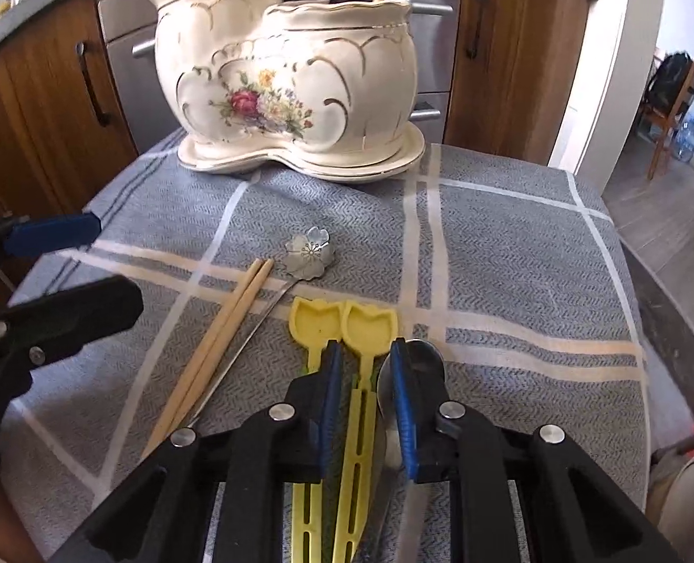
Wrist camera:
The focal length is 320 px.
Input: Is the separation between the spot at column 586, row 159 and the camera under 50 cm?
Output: Nope.
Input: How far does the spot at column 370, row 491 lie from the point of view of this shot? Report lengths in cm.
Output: Around 9.7 cm.
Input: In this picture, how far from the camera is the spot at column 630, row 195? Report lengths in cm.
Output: Around 103.7 cm.
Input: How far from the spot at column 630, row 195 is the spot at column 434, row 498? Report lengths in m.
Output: Around 1.665 m.
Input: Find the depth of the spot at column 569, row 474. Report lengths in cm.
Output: Around 5.0 cm.
